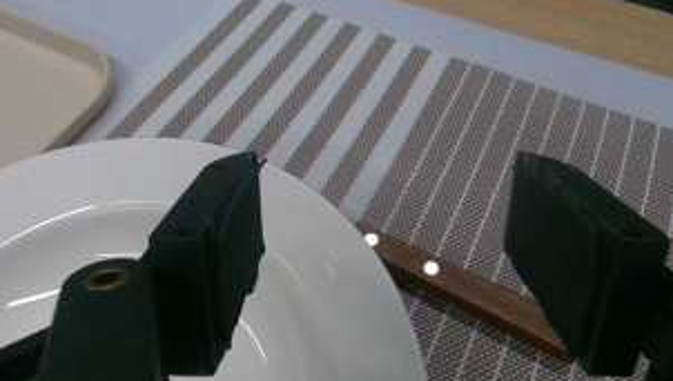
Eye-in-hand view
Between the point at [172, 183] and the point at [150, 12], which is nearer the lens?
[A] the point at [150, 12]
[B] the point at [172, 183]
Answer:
B
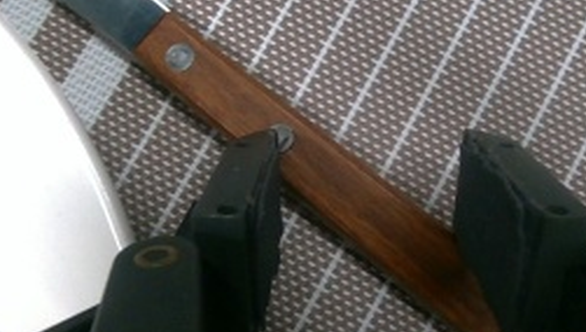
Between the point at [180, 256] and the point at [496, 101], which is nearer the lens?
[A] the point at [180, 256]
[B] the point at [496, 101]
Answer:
A
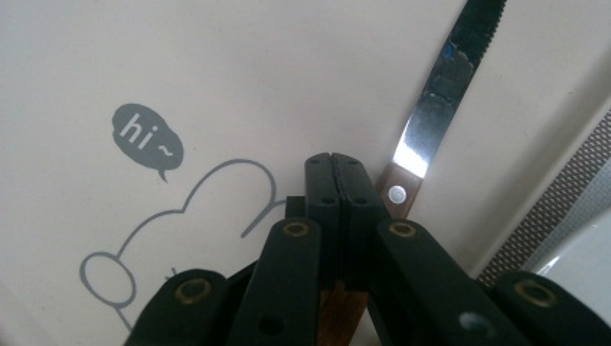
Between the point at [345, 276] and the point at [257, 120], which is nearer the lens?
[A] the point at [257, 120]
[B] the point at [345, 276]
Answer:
B
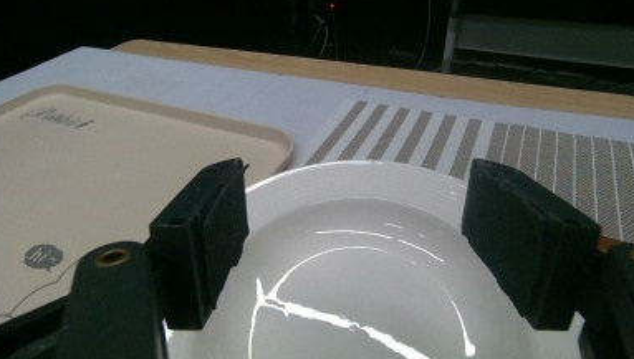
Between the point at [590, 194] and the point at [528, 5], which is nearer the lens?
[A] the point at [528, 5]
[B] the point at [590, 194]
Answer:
B
